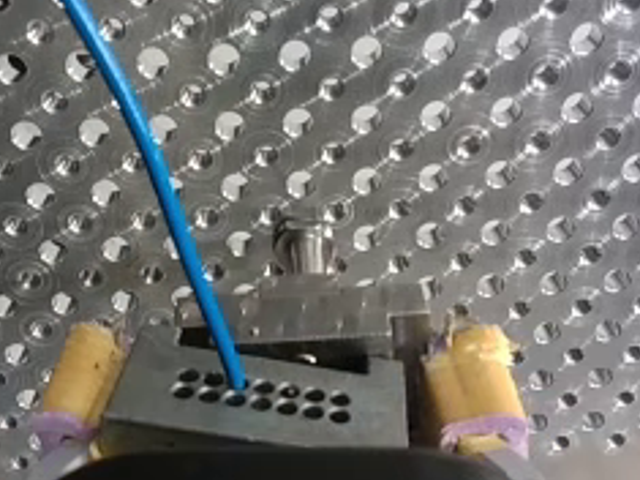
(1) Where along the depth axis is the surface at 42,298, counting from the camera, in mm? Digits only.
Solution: 278
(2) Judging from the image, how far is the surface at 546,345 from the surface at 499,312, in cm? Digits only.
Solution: 2.3
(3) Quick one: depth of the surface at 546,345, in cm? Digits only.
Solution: 29.4
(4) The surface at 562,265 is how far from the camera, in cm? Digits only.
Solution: 27.7
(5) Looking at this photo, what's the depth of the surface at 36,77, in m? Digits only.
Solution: 0.239
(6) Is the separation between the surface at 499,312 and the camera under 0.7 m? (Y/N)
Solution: Y
